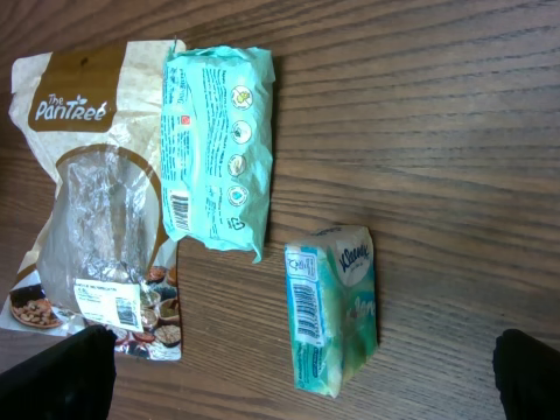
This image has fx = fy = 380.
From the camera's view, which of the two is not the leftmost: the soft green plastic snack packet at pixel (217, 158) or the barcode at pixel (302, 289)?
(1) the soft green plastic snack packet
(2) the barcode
2

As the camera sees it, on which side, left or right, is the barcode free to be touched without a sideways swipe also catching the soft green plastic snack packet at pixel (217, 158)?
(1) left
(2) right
2

